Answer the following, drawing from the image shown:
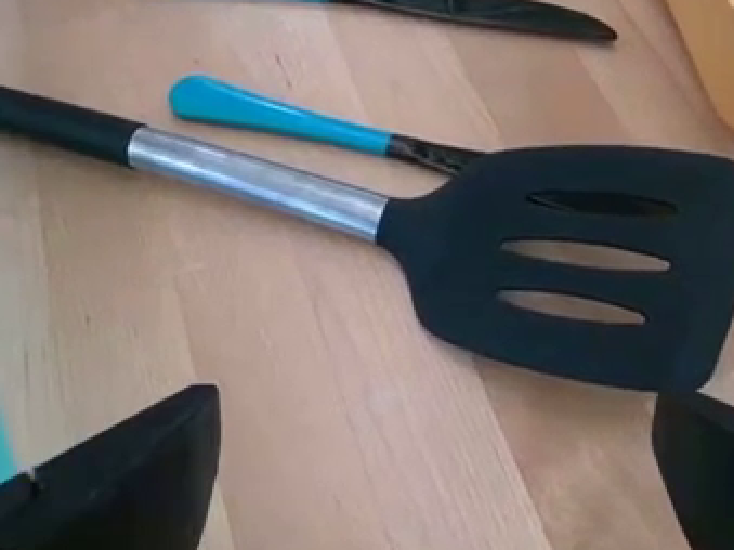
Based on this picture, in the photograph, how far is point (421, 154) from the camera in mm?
283

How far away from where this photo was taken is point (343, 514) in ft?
0.72

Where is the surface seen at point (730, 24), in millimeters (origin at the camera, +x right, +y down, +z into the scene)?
(128, -88, 246)

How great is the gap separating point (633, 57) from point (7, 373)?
281 mm

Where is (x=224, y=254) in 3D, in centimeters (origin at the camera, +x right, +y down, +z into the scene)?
(-5.5, -0.8, 27.1)

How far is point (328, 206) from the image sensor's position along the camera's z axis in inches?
10.46

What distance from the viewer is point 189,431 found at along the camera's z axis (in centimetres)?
9.1

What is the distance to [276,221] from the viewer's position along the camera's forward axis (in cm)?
27.6

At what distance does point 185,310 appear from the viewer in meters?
0.26

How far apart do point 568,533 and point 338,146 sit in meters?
0.17

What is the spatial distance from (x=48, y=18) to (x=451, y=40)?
194 mm

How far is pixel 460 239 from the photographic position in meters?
0.25

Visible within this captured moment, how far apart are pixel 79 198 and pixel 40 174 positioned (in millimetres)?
23

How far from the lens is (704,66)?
276 millimetres

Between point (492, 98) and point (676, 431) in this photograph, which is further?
point (492, 98)

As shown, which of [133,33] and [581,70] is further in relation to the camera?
[133,33]

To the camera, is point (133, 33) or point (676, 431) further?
point (133, 33)
